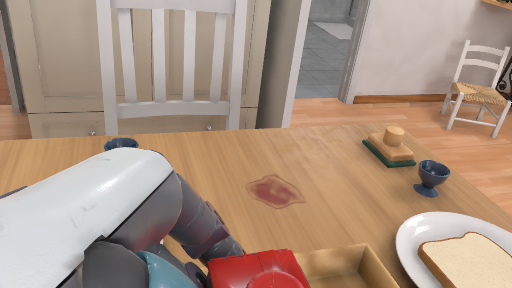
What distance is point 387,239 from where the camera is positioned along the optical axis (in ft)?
1.779

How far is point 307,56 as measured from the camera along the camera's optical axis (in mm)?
3748

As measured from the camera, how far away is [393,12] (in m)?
2.626

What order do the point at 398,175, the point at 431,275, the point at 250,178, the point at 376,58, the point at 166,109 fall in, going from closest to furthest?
the point at 431,275 → the point at 250,178 → the point at 398,175 → the point at 166,109 → the point at 376,58

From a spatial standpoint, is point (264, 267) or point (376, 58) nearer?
point (264, 267)

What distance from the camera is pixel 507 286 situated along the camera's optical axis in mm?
466

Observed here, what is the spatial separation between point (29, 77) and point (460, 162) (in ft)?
7.238

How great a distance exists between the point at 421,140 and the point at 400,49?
0.682 metres

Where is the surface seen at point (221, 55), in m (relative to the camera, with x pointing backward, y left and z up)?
(-1.230, 0.104, 0.266)

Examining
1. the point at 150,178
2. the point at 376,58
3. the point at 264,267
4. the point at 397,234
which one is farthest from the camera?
the point at 376,58

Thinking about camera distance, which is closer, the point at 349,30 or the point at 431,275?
the point at 431,275

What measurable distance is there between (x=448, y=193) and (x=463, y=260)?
0.181 meters

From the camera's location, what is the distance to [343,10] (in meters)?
5.140

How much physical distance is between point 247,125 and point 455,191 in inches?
55.88

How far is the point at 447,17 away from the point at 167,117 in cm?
206.0

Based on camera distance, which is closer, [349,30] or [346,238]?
[346,238]

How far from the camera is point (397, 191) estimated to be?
0.644 m

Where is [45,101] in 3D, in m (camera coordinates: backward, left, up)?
(-1.674, 0.862, 0.174)

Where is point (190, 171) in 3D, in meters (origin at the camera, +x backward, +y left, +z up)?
(-0.627, 0.100, -0.042)

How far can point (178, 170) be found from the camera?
24.62 inches

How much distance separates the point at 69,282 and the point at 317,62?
367.1 cm

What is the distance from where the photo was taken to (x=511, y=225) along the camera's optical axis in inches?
23.63

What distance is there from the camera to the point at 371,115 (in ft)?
9.038
